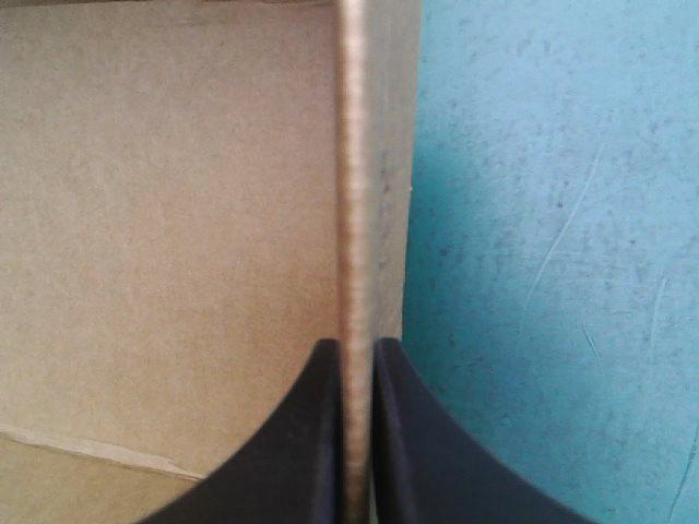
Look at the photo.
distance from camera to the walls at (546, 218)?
23.3 centimetres
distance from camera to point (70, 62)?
17.9 centimetres
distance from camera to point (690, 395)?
20.9 centimetres
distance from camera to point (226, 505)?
6.2 centimetres
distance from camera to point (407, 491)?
6.6 centimetres
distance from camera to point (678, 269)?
21.6 centimetres
